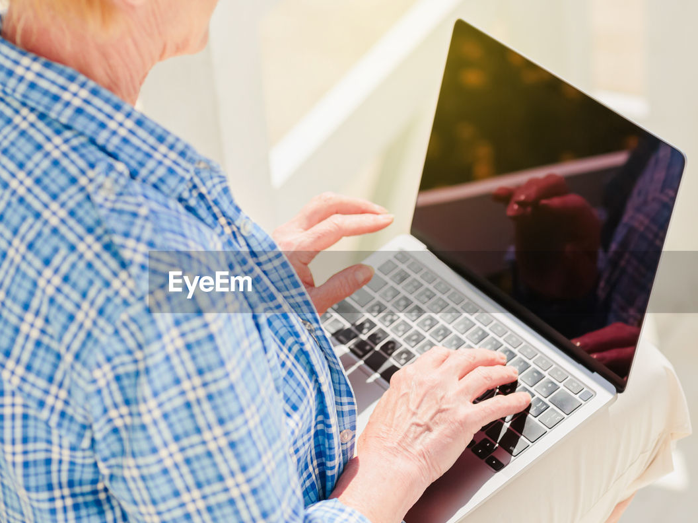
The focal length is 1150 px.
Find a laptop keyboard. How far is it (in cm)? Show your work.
Location: (451, 325)
Edge pixels: (354, 292), (562, 418)
Span in pixels = sqrt((562 - 354)**2 + (418 - 292)**2) = 243 px
True span ~ 22.3 cm
Distance = focal length * true span / span in pixels = 1150 * 22.3 / 243 = 105.5 cm
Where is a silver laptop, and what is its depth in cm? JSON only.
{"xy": [517, 261], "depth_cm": 103.8}
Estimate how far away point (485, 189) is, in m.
1.05
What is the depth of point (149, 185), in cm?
73.2
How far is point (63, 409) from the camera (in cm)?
70.9
